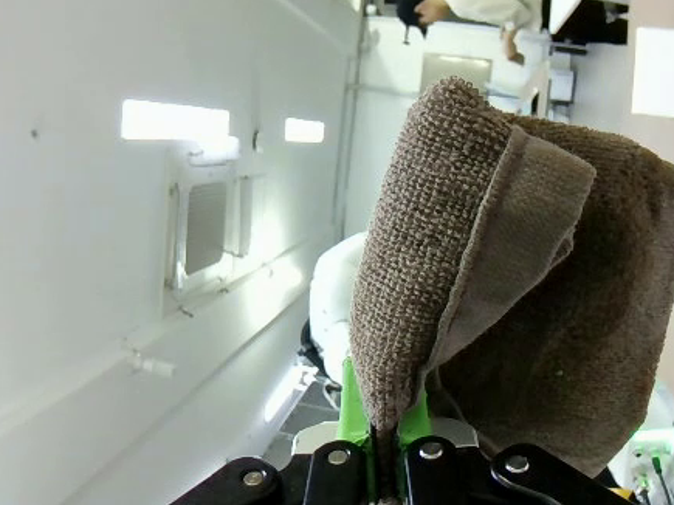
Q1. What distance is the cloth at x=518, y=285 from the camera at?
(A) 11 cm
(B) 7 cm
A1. A

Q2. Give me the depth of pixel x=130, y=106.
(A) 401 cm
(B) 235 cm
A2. B

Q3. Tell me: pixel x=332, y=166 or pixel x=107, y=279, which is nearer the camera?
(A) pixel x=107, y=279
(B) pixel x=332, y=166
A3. A

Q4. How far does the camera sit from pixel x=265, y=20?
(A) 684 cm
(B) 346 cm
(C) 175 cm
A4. B

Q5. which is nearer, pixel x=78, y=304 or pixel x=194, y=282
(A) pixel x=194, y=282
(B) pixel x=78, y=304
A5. B

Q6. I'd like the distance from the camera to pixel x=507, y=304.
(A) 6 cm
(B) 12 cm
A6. B

